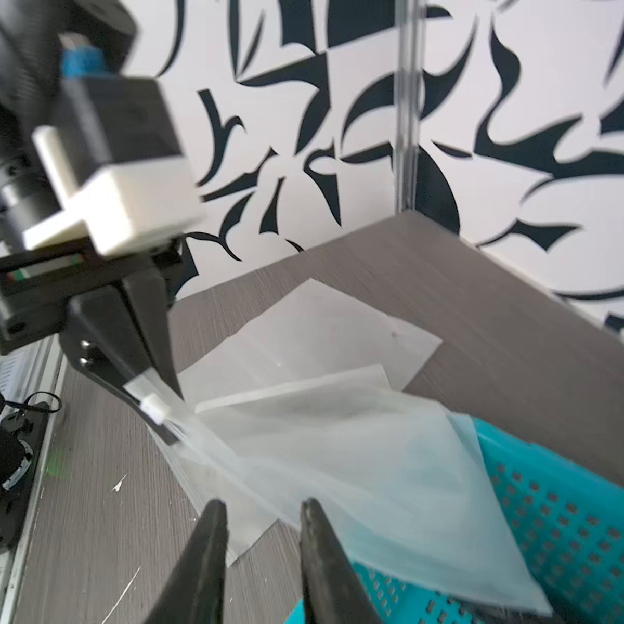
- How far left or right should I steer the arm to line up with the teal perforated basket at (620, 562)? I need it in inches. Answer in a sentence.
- The sideways correction needed to align the end effector with the teal perforated basket at (620, 562) is 8.3 in right.
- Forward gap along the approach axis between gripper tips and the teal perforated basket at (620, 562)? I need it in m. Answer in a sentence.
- Only counting the approach direction, the teal perforated basket at (620, 562) is forward of the fingertip plane by 0.067 m.
